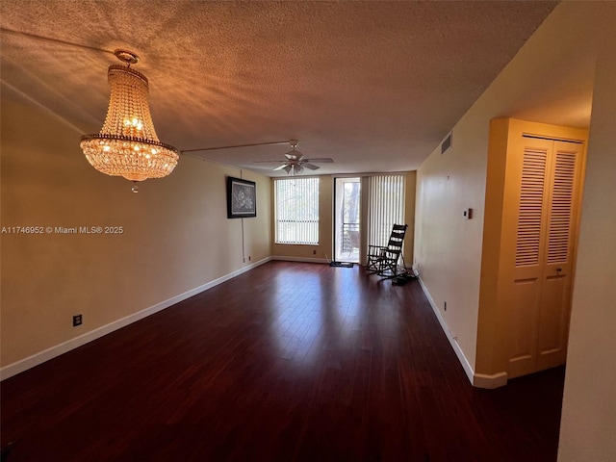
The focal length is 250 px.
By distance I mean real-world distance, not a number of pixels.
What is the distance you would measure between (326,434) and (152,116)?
298 cm

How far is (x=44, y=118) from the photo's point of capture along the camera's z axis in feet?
7.48

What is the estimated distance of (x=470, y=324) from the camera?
6.95ft

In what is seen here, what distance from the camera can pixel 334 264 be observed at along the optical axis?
20.7 ft

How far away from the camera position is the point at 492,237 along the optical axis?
1.86m

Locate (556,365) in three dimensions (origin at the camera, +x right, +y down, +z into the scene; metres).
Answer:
(2.17, 1.17, 2.21)

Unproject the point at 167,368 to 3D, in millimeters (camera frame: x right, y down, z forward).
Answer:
(-1262, 1235, 2279)

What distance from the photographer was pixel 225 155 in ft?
13.4

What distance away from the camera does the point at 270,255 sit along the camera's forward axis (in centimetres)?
704

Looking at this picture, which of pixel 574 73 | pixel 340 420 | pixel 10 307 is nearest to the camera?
pixel 574 73

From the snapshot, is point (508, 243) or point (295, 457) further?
point (508, 243)

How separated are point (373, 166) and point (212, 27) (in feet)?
14.4

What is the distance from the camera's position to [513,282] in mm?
1961

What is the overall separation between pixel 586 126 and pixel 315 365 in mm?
2939

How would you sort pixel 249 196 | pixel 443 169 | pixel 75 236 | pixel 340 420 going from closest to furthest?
pixel 340 420 → pixel 75 236 → pixel 443 169 → pixel 249 196

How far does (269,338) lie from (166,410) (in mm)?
1148

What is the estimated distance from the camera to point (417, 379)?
211 cm

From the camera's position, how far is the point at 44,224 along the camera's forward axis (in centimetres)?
229

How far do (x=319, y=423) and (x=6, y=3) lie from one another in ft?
8.92

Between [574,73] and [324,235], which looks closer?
[574,73]

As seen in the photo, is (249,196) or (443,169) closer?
(443,169)

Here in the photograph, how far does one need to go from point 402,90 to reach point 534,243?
5.13 ft

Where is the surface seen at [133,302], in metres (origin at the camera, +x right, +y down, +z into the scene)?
(-2.18, 0.89, 3.15)
